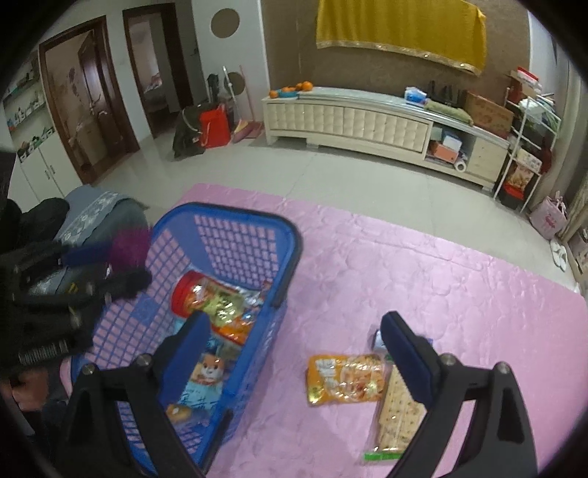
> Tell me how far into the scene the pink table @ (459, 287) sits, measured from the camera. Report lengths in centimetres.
28.4 centimetres.
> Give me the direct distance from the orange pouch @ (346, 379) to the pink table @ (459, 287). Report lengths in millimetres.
230 millimetres.
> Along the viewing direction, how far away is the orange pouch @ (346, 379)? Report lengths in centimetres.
21.8 centimetres.
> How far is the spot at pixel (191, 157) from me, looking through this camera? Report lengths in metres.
1.579 metres.
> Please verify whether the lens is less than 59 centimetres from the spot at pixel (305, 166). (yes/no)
No.
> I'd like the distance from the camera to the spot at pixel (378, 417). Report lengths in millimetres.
190 millimetres.
